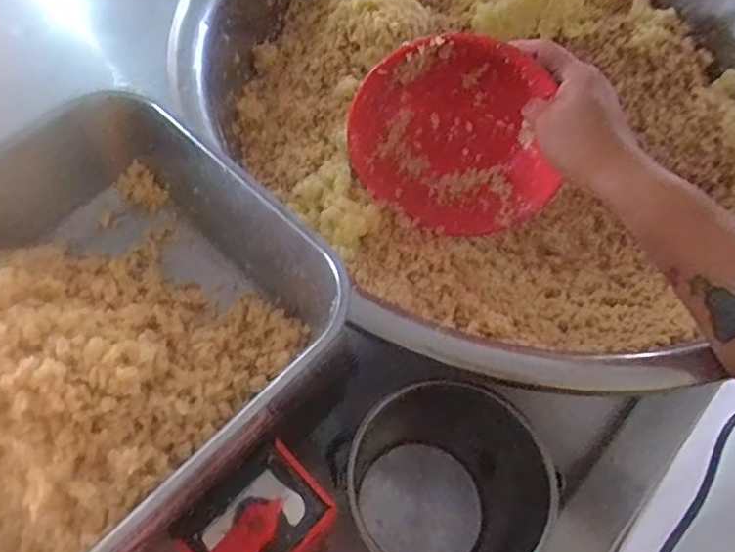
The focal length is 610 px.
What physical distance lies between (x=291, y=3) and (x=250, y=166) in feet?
0.744

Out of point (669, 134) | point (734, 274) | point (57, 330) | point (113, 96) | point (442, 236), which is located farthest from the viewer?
point (669, 134)

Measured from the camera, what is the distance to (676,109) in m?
0.636

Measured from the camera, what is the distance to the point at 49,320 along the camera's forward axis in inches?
11.19

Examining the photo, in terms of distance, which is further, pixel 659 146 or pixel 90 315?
pixel 659 146

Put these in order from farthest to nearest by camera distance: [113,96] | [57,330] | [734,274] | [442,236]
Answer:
[442,236] → [734,274] → [113,96] → [57,330]

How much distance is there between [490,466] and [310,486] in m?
0.217

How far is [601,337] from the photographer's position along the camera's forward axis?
1.679 ft

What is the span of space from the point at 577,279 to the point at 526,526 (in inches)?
9.02

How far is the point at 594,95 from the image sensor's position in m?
0.417

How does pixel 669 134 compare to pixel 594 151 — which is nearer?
pixel 594 151

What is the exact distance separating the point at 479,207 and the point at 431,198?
4.2 centimetres

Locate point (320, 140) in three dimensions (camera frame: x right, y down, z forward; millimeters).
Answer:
(-44, -125, 558)

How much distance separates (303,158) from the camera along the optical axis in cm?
54.9

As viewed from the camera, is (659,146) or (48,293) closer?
(48,293)

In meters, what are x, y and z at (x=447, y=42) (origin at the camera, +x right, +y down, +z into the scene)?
(0.056, -0.165, 0.432)

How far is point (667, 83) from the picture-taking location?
2.111ft

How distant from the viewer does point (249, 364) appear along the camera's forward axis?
326 millimetres

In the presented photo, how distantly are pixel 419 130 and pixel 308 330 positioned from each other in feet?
0.868

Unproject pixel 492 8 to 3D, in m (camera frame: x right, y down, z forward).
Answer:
(0.129, -0.278, 0.635)

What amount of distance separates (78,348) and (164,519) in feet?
0.368

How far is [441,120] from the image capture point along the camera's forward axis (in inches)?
20.43

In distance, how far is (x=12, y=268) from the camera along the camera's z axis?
0.299 metres
